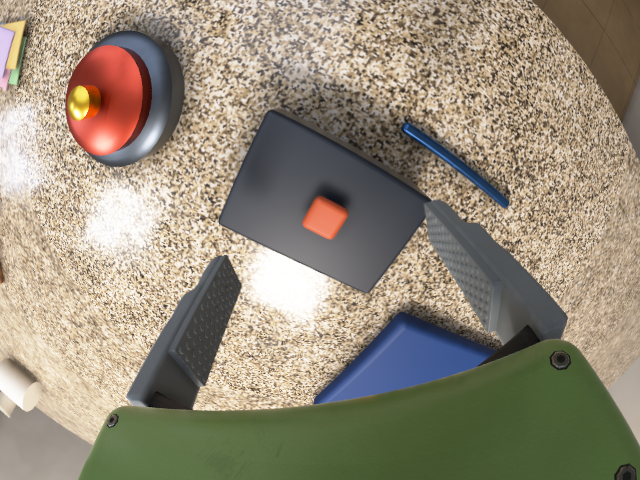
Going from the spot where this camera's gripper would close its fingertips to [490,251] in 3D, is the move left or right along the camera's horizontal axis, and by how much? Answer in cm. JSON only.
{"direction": "right", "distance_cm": 5.3}

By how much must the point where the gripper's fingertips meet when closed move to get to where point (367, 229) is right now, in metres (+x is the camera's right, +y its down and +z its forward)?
(0.029, -0.011, 0.051)

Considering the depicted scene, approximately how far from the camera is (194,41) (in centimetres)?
17.8

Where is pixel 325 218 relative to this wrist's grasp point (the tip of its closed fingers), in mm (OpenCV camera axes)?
(0, -18, 35)

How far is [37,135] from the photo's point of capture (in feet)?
0.66

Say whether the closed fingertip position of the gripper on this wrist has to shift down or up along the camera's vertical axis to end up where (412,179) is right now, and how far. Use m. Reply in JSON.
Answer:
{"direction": "up", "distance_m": 0.055}

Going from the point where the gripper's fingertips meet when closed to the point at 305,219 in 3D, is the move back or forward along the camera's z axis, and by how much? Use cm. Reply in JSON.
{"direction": "forward", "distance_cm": 3.7}

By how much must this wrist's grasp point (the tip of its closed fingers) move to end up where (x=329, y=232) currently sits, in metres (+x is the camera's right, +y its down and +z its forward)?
(0.003, -0.009, 0.039)

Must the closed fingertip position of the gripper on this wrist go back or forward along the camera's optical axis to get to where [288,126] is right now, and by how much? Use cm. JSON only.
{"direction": "forward", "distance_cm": 2.0}

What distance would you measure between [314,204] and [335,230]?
0.02 m

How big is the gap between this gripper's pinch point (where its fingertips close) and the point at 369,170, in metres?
0.07

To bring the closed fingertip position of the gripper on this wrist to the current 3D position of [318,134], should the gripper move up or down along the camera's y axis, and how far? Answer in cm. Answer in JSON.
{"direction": "up", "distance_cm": 7.0}

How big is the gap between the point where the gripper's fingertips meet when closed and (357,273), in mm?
75

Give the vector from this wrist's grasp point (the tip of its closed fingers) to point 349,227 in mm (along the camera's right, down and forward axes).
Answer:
(17, -13, 50)

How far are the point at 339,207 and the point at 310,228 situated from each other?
0.02 m

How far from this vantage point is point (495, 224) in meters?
0.25

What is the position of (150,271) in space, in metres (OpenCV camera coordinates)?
(-0.186, 0.035, 0.277)

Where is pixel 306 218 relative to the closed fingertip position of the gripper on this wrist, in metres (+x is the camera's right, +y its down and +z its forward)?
(-0.012, -0.018, 0.036)

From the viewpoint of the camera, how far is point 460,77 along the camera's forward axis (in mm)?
189

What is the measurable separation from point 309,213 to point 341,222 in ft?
0.07
